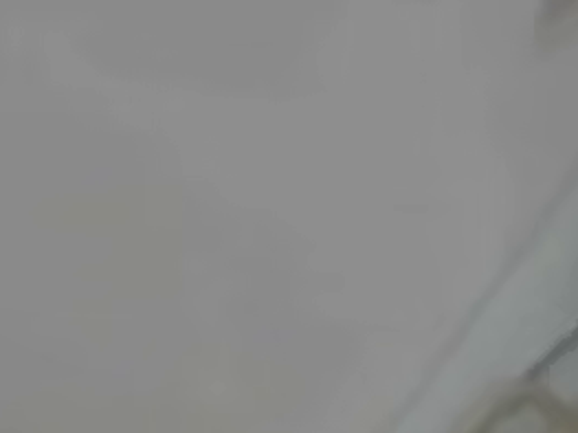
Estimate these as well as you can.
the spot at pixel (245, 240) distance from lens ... 24.3 in
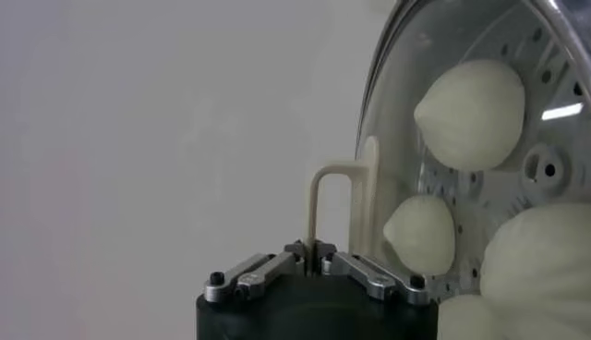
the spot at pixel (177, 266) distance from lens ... 18.9 in
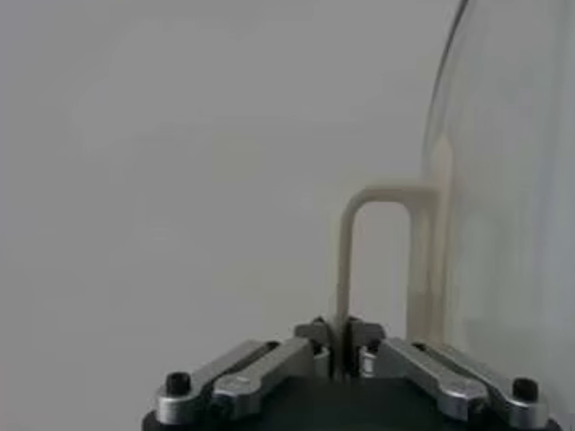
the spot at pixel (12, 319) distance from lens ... 22.9 in
